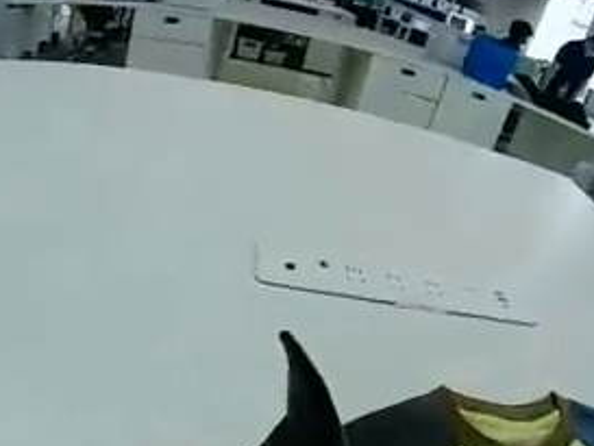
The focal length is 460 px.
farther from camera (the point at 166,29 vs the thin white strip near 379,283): the point at 166,29
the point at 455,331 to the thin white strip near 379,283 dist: 8.4 cm
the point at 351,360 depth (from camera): 33.2 cm
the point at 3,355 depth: 25.8 cm
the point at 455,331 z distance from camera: 38.8 cm
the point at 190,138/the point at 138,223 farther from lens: the point at 190,138
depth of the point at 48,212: 40.8 cm
